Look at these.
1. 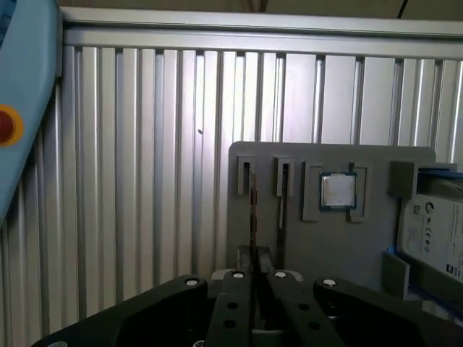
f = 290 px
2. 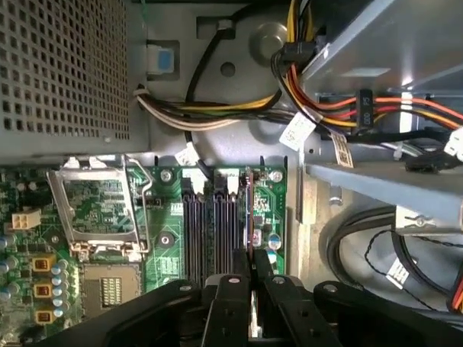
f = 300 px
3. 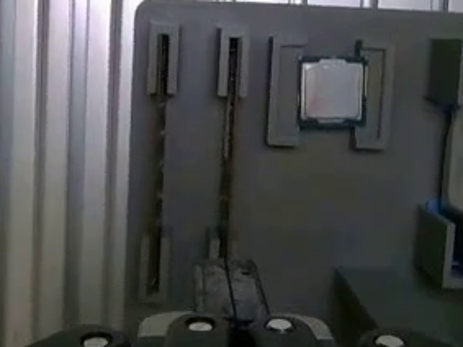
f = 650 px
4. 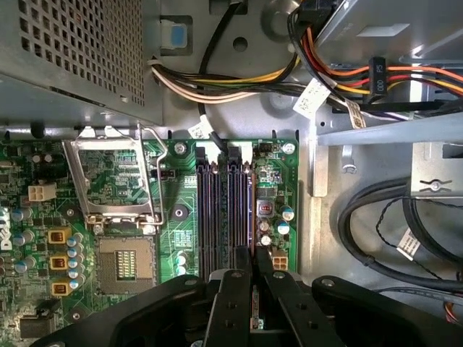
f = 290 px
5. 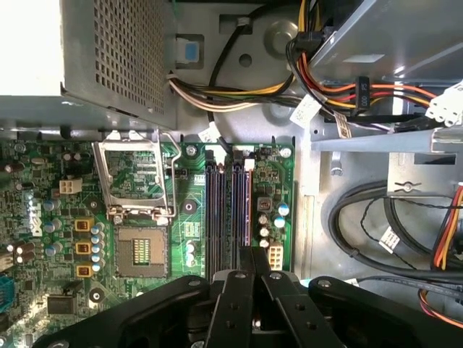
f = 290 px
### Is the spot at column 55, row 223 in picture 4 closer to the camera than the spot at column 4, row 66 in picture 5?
No

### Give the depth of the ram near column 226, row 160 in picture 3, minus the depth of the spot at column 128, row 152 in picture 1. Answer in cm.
6.3 cm

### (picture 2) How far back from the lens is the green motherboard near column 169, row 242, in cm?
20.2 cm

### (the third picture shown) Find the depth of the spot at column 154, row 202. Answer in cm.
35.5 cm

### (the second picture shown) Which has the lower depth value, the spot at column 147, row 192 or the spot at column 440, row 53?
The spot at column 440, row 53

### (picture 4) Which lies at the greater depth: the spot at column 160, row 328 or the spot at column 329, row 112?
The spot at column 329, row 112

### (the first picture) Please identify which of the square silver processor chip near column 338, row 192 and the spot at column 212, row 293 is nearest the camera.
The spot at column 212, row 293

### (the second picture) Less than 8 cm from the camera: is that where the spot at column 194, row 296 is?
No

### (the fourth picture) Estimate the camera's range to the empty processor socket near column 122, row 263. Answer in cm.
19.8 cm

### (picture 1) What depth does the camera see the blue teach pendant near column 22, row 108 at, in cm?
24.9 cm

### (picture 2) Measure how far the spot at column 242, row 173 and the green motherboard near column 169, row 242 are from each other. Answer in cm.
6.8 cm

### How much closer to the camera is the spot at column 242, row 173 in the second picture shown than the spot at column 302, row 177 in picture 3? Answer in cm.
16.1 cm

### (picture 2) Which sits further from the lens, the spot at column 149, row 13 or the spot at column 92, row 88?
The spot at column 149, row 13

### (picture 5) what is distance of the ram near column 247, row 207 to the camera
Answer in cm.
21.5 cm

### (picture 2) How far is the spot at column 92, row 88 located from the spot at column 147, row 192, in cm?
9.1 cm

